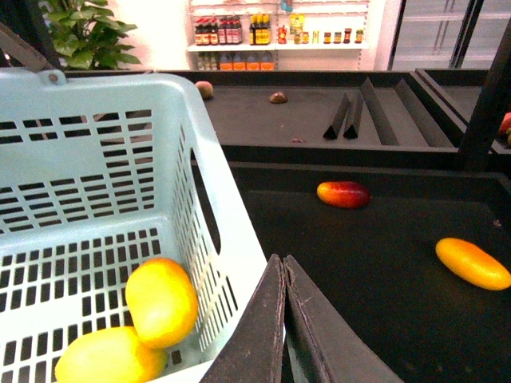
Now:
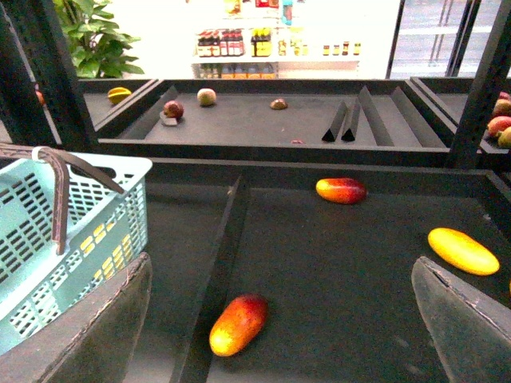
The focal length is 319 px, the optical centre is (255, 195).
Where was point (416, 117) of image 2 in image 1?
[421, 113]
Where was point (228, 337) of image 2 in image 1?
hidden
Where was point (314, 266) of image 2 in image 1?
[315, 279]
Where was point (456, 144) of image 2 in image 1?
[466, 145]
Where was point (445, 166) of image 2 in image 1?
[453, 168]
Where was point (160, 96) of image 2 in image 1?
hidden
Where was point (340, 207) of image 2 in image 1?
[342, 212]
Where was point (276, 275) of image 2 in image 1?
hidden
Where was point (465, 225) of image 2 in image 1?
[474, 233]
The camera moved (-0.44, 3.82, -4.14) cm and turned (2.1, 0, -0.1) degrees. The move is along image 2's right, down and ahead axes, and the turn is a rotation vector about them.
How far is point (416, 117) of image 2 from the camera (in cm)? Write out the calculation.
Same point in image 1: (421, 113)
Lens distortion: small
With the camera's turn undone = (421, 113) rotated by (-2.1, 0, 0.1) degrees = (420, 126)
Shift in y = 126 - 117 = 9 px, too small to triangulate
Depth ≈ 118.9 cm
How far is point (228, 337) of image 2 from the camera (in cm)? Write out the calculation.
Same point in image 1: hidden, so can't triangulate
Depth ≈ 47.5 cm
